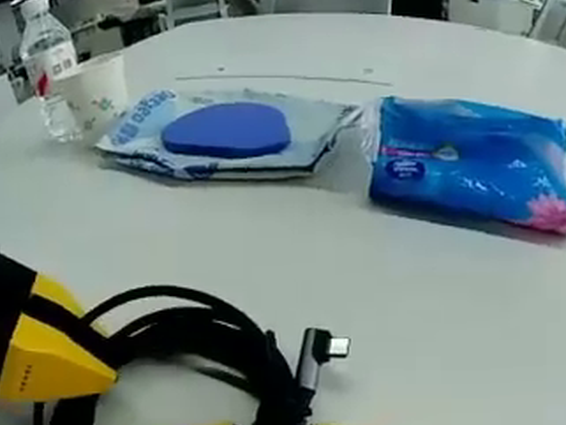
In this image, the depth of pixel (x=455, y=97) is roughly 362 mm.
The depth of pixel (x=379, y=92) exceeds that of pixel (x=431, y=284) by 207 mm.
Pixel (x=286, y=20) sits 863 mm from the camera.
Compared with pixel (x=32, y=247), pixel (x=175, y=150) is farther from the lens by 66 mm.
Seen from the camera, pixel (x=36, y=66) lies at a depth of 322 mm.
